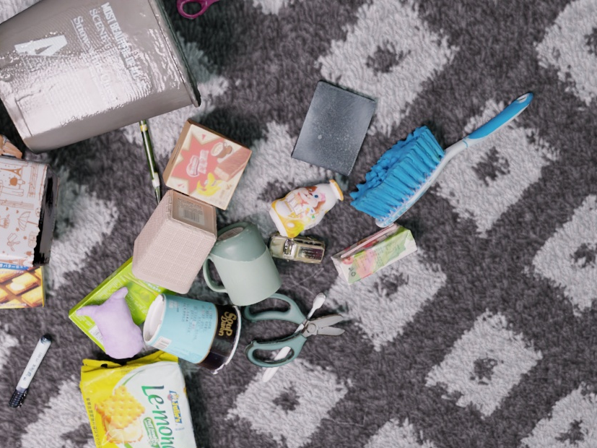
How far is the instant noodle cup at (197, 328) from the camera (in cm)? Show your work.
Endpoints: (145, 320), (237, 343)
Physical size ≈ 14.3 cm
Size in pixels = √((237 - 145)² + (343 - 320)²) = 95 px
Focal length ≈ 660 px
Distance from the camera = focal length · physical size / size in pixels = 660 · 14.3 / 95 = 99.3 cm
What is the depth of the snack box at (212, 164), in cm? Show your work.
Endpoints: (173, 149), (240, 178)
Physical size ≈ 10.4 cm
Size in pixels = √((240 - 173)² + (178 - 149)²) = 73 px
Distance from the camera = focal length · physical size / size in pixels = 660 · 10.4 / 73 = 94.0 cm
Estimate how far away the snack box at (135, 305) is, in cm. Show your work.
Endpoints: (96, 344), (162, 287)
Physical size ≈ 13.4 cm
Size in pixels = √((162 - 96)² + (344 - 287)²) = 87 px
Distance from the camera = focal length · physical size / size in pixels = 660 · 13.4 / 87 = 101.7 cm
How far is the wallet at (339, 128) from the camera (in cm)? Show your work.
Endpoints: (349, 90), (320, 167)
Physical size ≈ 12.2 cm
Size in pixels = √((349 - 320)² + (167 - 90)²) = 82 px
Distance from the camera = focal length · physical size / size in pixels = 660 · 12.2 / 82 = 98.2 cm
